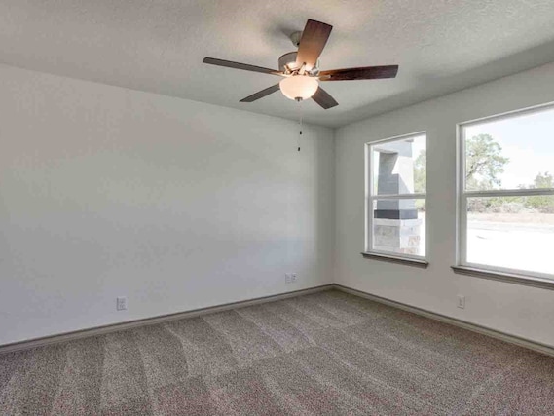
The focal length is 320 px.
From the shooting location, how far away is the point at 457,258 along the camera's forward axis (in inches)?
127

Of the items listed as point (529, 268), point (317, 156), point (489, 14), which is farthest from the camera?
point (317, 156)

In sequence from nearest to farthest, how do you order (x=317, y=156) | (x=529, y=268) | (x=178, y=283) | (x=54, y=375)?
1. (x=54, y=375)
2. (x=529, y=268)
3. (x=178, y=283)
4. (x=317, y=156)

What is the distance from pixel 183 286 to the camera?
11.5 feet

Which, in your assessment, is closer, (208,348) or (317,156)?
(208,348)

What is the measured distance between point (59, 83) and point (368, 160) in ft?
11.6

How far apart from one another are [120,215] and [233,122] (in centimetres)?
164

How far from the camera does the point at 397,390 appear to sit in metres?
2.12

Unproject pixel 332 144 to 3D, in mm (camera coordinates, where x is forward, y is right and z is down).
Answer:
(4704, 835, -948)

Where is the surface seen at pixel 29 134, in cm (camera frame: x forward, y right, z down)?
(278, -214, -63)

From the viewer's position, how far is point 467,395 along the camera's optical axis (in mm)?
2051

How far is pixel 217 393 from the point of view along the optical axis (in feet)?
6.91

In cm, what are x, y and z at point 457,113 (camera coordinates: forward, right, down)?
(320, 185, -97)

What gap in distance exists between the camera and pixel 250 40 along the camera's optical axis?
7.33 feet

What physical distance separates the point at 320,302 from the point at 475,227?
6.48 feet

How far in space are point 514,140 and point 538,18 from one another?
125 cm

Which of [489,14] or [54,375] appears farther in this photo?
[54,375]

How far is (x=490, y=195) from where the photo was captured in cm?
299

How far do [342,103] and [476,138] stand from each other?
4.69 feet

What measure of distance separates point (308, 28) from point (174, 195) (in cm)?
235

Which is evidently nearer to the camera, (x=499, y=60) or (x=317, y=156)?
(x=499, y=60)

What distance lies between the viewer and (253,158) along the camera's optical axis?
3951 millimetres

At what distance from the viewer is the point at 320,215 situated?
4584 mm
